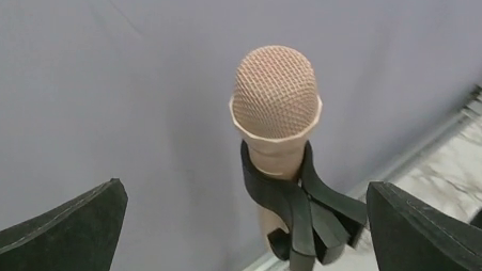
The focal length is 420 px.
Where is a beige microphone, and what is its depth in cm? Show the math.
Position in the image: (275, 104)
Opposite edges: (231, 100), (317, 121)
Size in the image = sqrt((317 - 231)^2 + (121 - 100)^2) = 89 px
Actual size ≈ 4.6 cm
Depth = focal length * actual size / size in the image = 420 * 4.6 / 89 = 21.7 cm
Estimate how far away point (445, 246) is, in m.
0.087
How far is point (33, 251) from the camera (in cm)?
9.0
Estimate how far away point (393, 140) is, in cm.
66.0
